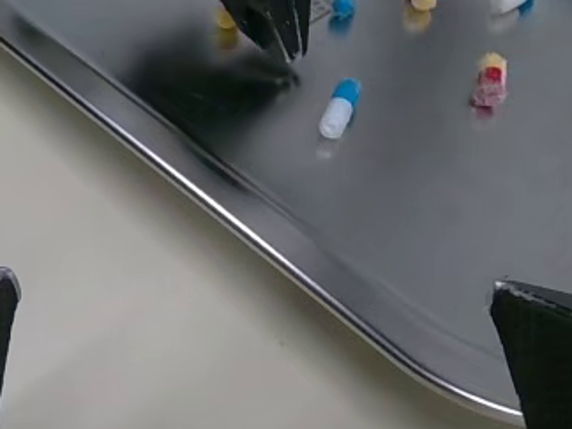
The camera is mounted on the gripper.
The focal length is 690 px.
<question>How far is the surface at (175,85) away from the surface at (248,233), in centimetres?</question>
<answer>8.4 centimetres</answer>
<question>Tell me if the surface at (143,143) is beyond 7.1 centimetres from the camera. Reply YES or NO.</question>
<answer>YES</answer>
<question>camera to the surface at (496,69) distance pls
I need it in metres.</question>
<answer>0.225 metres</answer>
